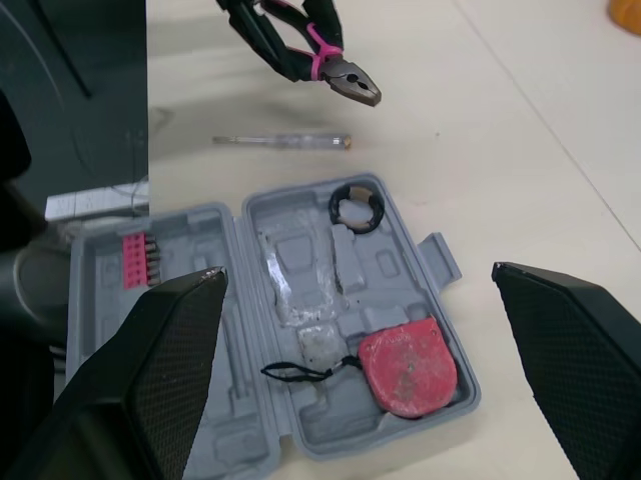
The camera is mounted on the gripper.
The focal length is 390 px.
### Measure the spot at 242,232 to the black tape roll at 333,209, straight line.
about 0.075 metres

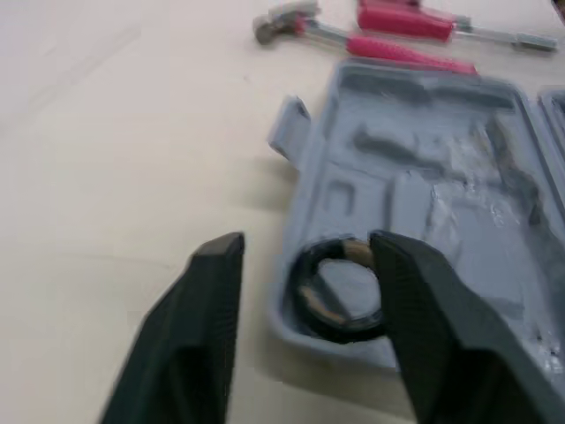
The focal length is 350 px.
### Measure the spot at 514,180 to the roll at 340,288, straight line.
about 0.118 metres

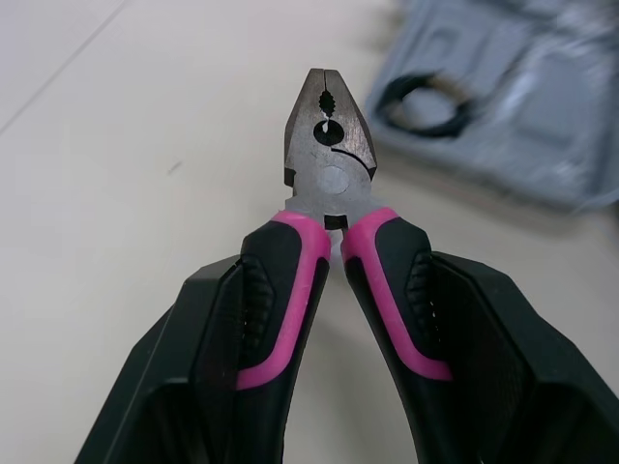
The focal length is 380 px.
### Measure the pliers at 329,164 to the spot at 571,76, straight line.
about 0.174 metres

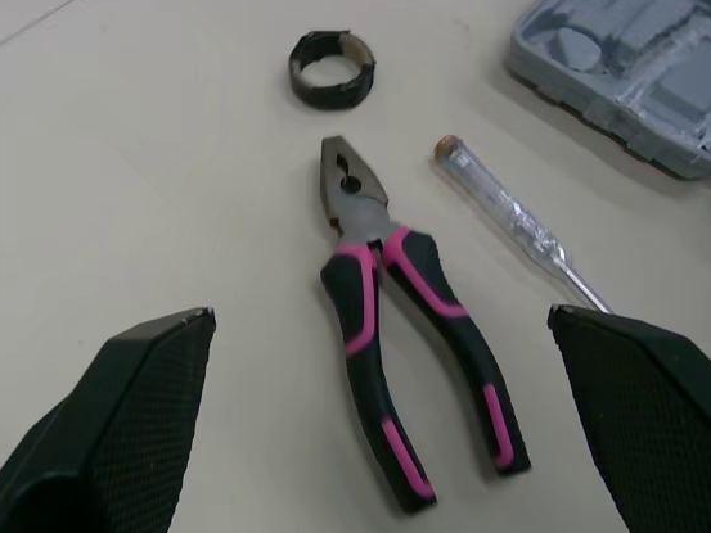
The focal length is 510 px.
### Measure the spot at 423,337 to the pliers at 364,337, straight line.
about 0.028 metres

